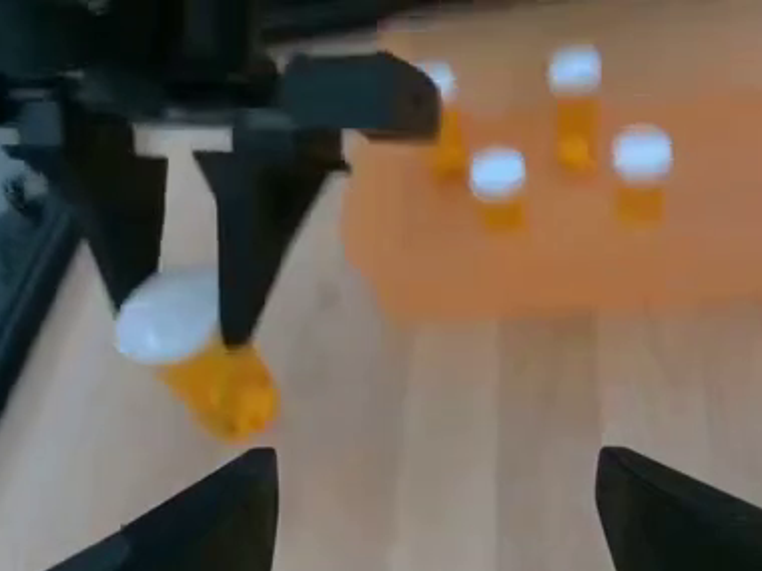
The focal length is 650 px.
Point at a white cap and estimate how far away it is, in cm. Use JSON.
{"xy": [169, 313], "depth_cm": 25.1}
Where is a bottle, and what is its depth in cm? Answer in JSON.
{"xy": [219, 379], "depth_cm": 28.7}
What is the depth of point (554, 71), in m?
0.34
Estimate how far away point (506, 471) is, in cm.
29.8
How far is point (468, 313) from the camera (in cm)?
34.6
